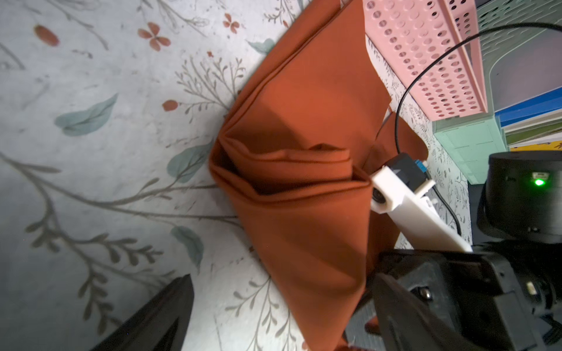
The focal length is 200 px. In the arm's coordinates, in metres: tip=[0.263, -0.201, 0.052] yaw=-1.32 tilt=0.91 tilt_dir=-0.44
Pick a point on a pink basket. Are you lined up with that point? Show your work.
Pink basket: pixel (412, 29)
Spot straight below the gripper: (242, 269)
Gap right in the picture ~ 0.200 m
Gap up in the picture ~ 0.246 m
Picture right, in the arm's axes = (cos(yaw), sin(yaw)) = (cos(-1.32), sin(-1.32)) = (0.248, -0.969)
Picture up, in the arm's axes = (-sin(yaw), cos(yaw)) = (0.969, 0.248)
Move = gap right * picture right + gap up * picture up = 0.200 * (0.248, -0.969) + 0.246 * (0.969, 0.248) = (0.288, -0.133) m
Goal = tip + move = (0.263, -0.201) + (0.288, -0.133) = (0.551, -0.334) m
Distance to move = sqrt(0.288**2 + (-0.133)**2) = 0.317 m
Lined up (within 0.02 m)? 0.317 >= 0.02, so no
